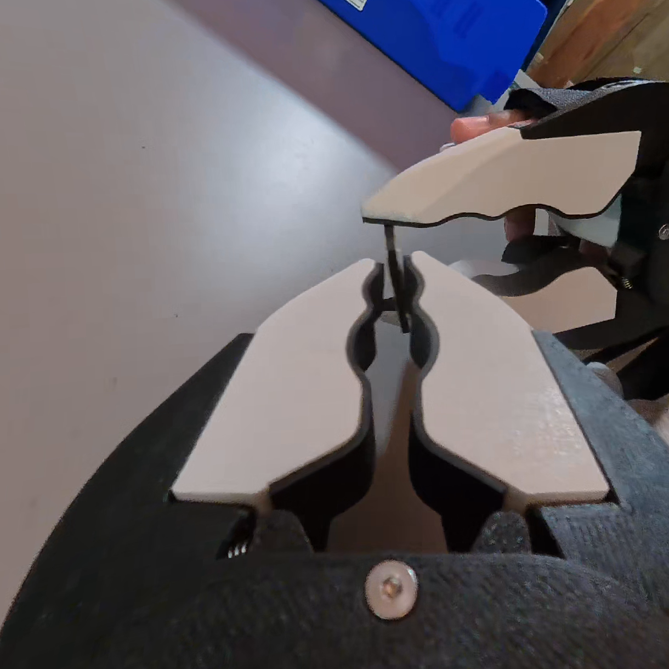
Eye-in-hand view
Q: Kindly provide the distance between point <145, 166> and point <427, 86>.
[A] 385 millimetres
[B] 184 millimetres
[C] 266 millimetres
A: [C]
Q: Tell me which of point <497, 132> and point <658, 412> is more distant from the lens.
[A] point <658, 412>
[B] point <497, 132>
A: [A]
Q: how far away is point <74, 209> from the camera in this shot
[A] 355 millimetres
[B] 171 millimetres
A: [B]
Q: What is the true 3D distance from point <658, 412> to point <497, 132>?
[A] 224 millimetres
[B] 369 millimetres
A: [A]
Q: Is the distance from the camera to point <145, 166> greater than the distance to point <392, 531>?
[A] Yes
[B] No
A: [A]
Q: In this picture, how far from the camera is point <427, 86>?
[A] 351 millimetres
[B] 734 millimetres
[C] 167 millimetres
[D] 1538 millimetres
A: [A]
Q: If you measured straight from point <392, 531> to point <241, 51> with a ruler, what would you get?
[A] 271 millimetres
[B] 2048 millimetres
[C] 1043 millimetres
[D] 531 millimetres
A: [A]
